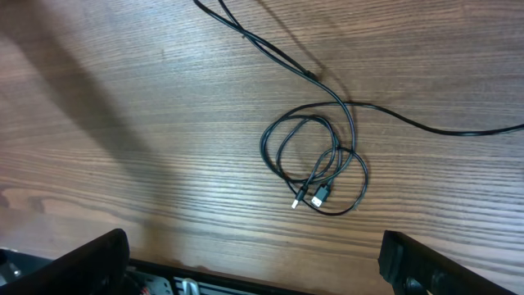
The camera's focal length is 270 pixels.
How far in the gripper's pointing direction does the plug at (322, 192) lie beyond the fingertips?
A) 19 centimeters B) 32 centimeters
A) 19 centimeters
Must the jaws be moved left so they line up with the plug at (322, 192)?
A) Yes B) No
B) No
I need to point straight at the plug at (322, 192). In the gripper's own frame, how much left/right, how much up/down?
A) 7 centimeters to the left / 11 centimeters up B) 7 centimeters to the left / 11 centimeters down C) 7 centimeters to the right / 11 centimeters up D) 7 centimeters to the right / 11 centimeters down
D) 7 centimeters to the right / 11 centimeters down
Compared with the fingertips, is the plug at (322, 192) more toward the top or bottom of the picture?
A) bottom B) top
B) top
